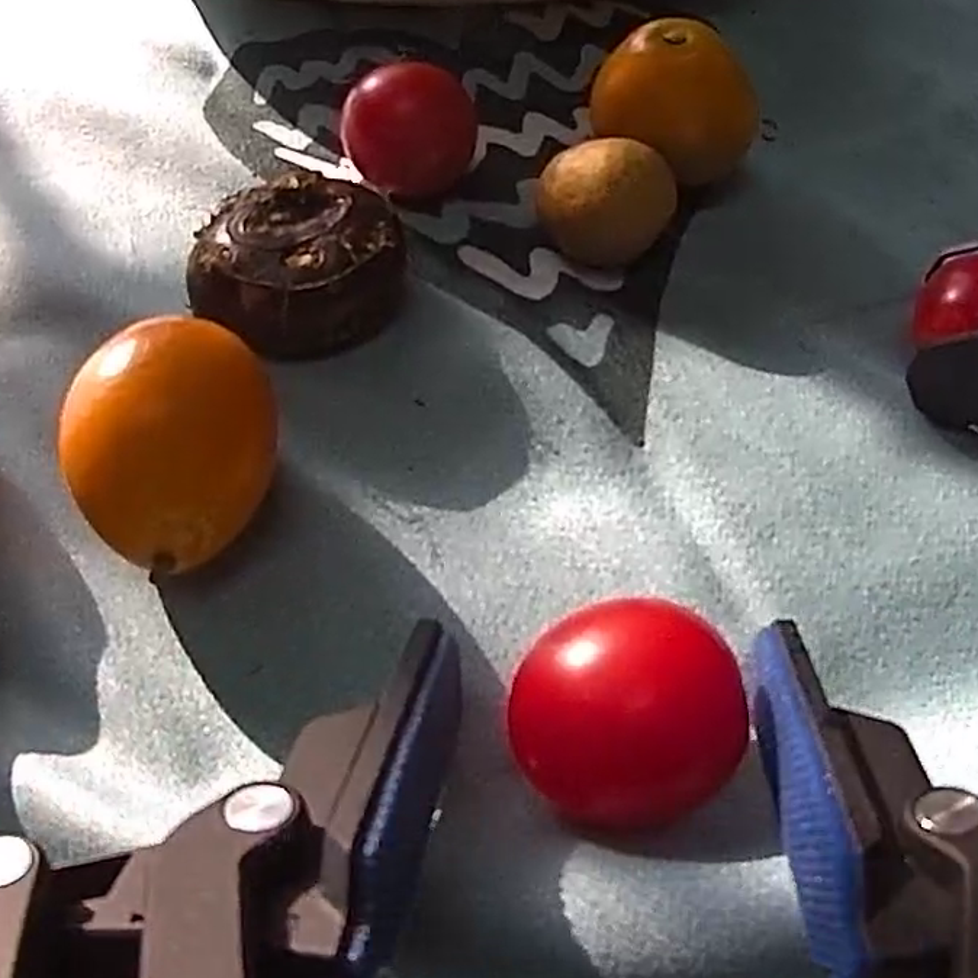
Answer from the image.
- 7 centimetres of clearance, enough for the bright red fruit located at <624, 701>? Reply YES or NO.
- YES
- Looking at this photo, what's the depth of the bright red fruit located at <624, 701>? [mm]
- 99 millimetres
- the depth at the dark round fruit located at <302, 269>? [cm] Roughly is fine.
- 15 centimetres
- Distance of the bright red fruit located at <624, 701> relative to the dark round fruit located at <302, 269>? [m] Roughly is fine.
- 0.09 metres
